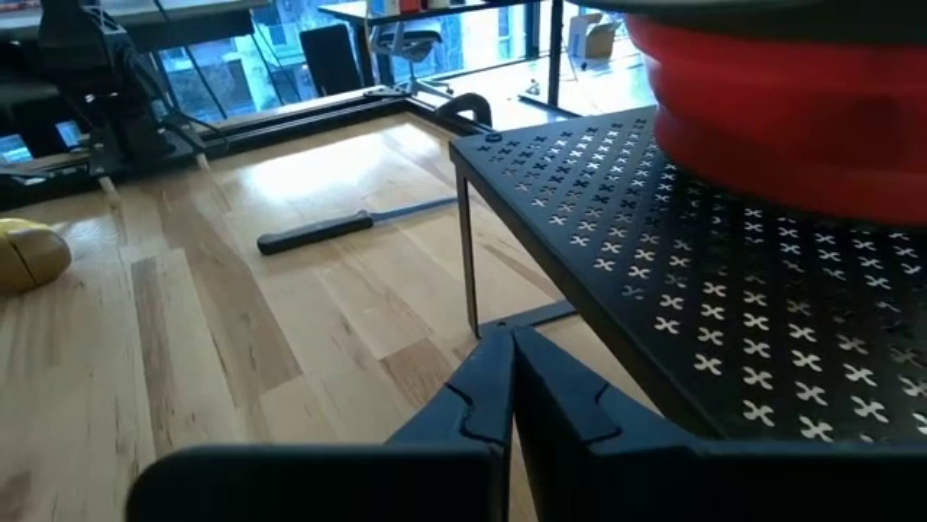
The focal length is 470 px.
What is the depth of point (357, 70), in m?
3.197
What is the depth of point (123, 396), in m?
0.295
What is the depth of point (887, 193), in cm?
15.1
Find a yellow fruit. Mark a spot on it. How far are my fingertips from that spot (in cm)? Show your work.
Where the fingertips would meet: pixel (518, 341), depth ≈ 10.9 cm
Yellow fruit: pixel (29, 254), depth ≈ 38.4 cm
Ahead = object depth − fingertip depth = 38.4 − 10.9 = 27.5 cm
Right of the fingertips ≈ -37.8 cm
Down from the fingertips ≈ -2.4 cm
Straight-line distance = √(ahead² + right² + down²) = √(27.5² + (-37.8)² + (-2.4)²) = 46.8 cm
